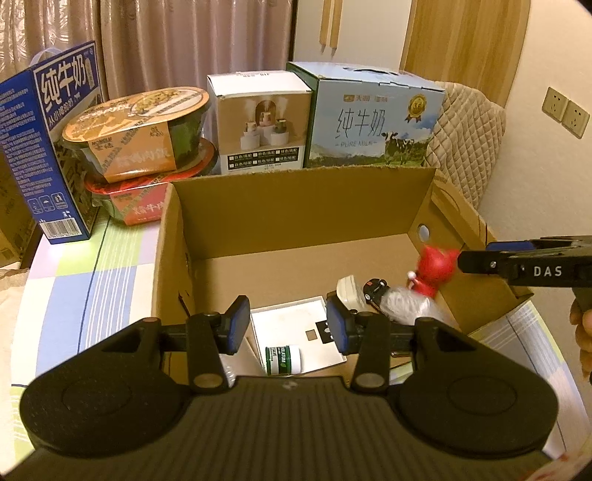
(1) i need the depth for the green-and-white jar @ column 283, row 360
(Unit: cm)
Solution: 25.1 cm
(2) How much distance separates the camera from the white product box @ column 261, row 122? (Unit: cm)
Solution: 34.8 cm
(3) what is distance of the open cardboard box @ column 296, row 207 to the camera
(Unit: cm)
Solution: 31.9 cm
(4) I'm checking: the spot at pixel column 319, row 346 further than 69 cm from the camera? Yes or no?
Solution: no
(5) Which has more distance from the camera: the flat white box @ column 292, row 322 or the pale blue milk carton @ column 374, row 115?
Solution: the pale blue milk carton
